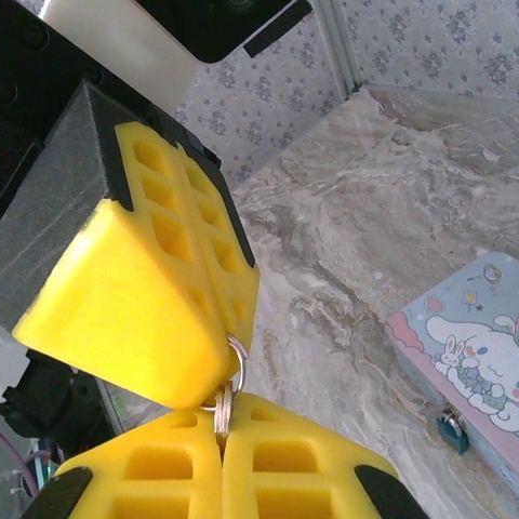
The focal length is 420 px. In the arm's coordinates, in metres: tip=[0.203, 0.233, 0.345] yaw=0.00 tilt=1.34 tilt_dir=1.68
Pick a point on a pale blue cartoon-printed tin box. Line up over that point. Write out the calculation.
Pale blue cartoon-printed tin box: pixel (477, 341)
Going straight down, the gripper lands at: (222, 419)
Offset right in the image ~ 0.108 m
Offset up in the image ~ 0.163 m
Image right, in the arm's axes = (cos(yaw), sin(yaw)) = (cos(0.00), sin(0.00)) = (1.000, 0.000)
Image up, in the arm's axes = (-sin(yaw), cos(yaw)) = (0.000, 1.000)
Move = offset right * image right + offset up * image up = 0.108 * (1.000, 0.000) + 0.163 * (0.000, 1.000) = (0.108, 0.163) m
Target = tip + move = (0.203, 0.233) + (0.108, 0.163) = (0.311, 0.396) m
Distance to move = sqrt(0.108**2 + 0.163**2) = 0.196 m
Lined up already (within 0.02 m)? 0.196 >= 0.02, so no
